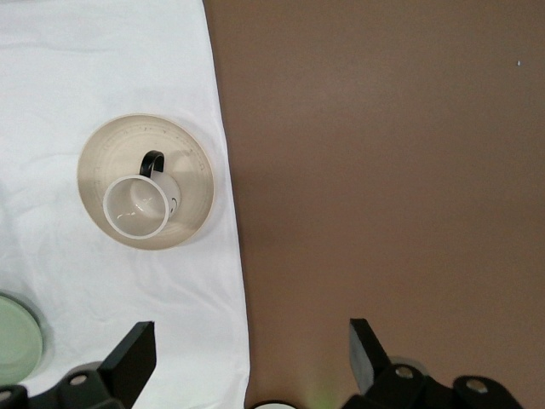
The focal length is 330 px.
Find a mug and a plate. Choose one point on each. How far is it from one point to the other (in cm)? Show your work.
Mug: pixel (135, 207), depth ≈ 56.3 cm
Plate: pixel (192, 167), depth ≈ 54.7 cm
Gap in the image plane ≈ 12.1 cm
Depth gap = 56.3 - 54.7 = 1.6 cm
Distance = √(gap in the image plane² + depth gap²) = √(12.1² + 1.6²) = 12.2 cm
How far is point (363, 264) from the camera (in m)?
0.595
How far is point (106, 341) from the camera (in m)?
0.629
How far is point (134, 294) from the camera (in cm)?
60.6
